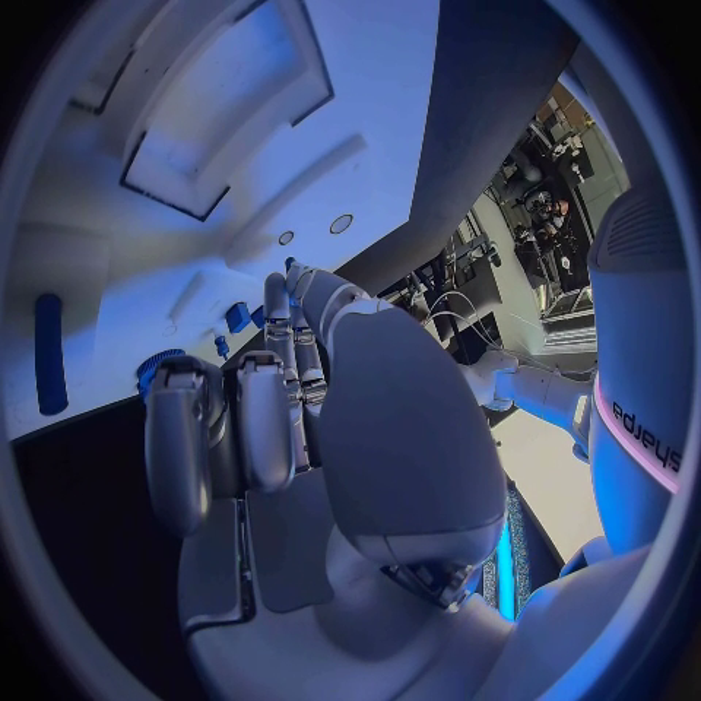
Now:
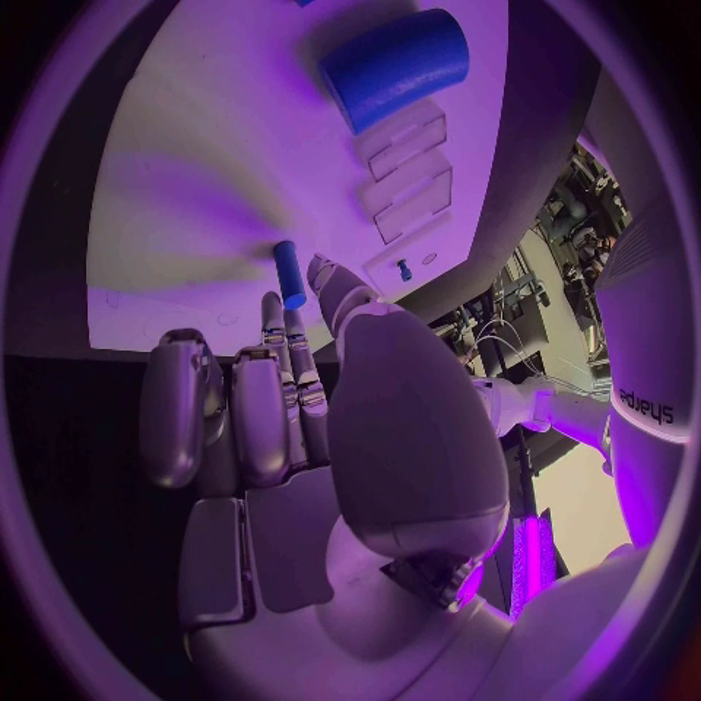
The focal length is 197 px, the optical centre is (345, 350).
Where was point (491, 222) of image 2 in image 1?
[442, 168]
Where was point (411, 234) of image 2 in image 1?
[289, 188]
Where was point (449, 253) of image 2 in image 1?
[378, 214]
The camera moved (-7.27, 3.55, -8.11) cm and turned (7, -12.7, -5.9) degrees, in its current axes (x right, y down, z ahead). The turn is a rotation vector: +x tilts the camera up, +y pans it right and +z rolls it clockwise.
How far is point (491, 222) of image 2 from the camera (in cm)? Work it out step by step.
Same point in image 1: (442, 168)
Lens distortion: too large to triangulate
Depth ≈ 22.9 cm
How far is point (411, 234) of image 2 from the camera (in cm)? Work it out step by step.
Same point in image 1: (289, 188)
Lens distortion: too large to triangulate
Depth ≈ 19.1 cm
